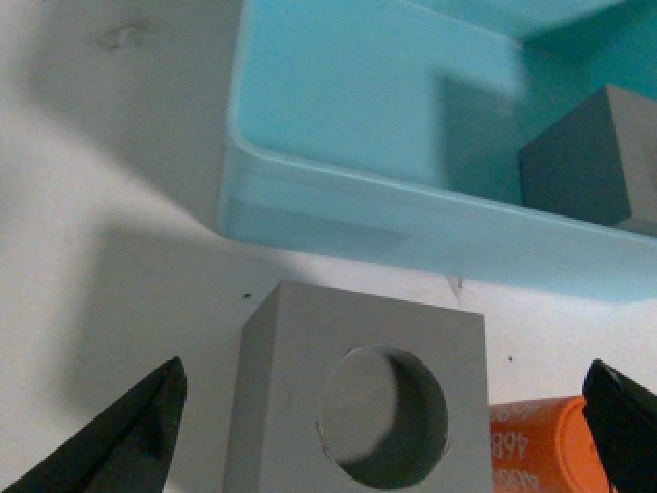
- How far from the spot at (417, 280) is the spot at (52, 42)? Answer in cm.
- That's roughly 24.6 centimeters.
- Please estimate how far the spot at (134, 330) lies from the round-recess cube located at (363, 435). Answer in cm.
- Approximately 12.2 centimeters.
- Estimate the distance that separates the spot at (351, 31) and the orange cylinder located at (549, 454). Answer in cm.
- About 29.3 centimeters, straight-line.
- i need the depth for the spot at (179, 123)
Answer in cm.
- Its depth is about 28.1 centimeters.
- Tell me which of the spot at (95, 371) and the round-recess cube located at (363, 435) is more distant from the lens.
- I'd go with the spot at (95, 371).
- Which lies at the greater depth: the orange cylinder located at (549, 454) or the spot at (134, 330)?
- The spot at (134, 330) is further.
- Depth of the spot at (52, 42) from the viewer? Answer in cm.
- Estimated at 27.3 centimeters.
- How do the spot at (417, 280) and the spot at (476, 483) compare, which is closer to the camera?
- The spot at (476, 483), I think.
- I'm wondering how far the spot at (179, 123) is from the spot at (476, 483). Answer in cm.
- Just about 23.4 centimeters.
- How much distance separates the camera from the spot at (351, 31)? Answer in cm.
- The spot at (351, 31) sits about 35.2 centimeters away.
